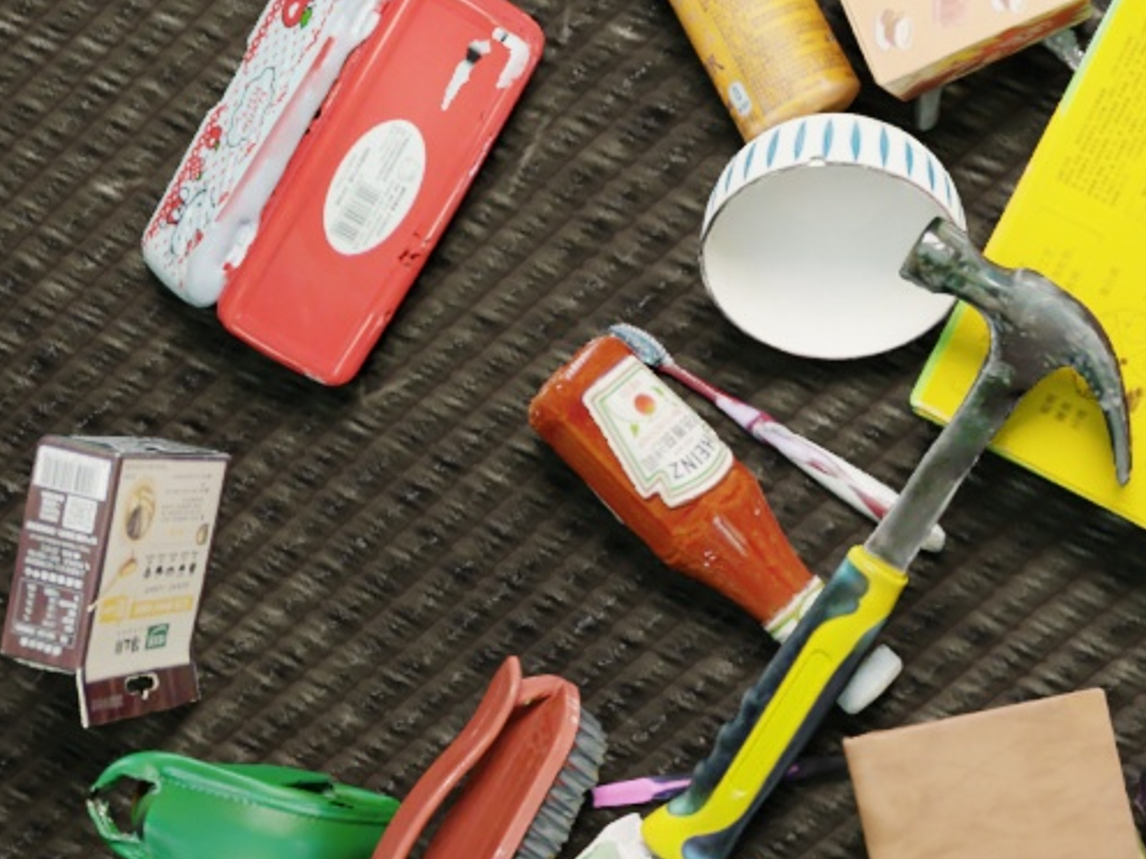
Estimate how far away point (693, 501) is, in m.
0.939
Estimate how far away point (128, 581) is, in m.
0.976
